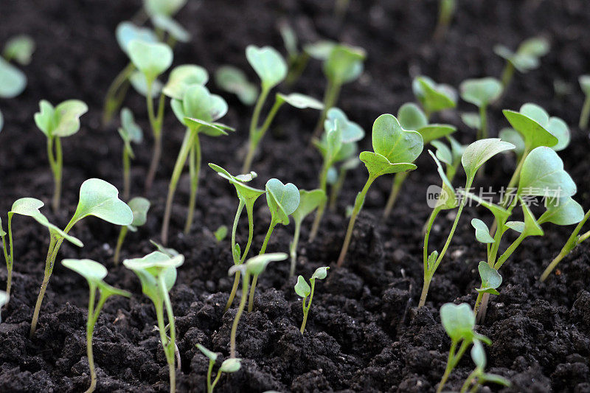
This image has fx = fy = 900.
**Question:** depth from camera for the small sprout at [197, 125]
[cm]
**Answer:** That's 26.3 cm.

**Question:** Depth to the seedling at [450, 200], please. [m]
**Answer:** The seedling at [450, 200] sits about 0.232 m away.

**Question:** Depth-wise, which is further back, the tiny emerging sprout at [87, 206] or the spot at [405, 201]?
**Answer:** The spot at [405, 201] is farther.

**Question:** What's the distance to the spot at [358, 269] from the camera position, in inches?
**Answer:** About 10.9 in.

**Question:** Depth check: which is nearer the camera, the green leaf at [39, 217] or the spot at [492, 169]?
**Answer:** Going with the green leaf at [39, 217].

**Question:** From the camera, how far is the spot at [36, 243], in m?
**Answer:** It's about 0.282 m away.

